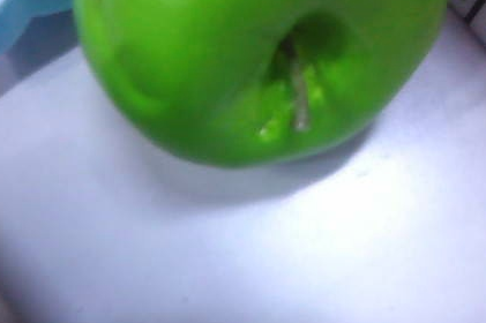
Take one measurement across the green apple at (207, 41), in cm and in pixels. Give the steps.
Real size ≈ 7.1 cm
Edges: (81, 41), (433, 41)
Apparent size = 433 - 81 = 352 px
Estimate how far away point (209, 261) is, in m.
0.15
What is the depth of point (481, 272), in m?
0.14
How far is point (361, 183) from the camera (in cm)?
14.6
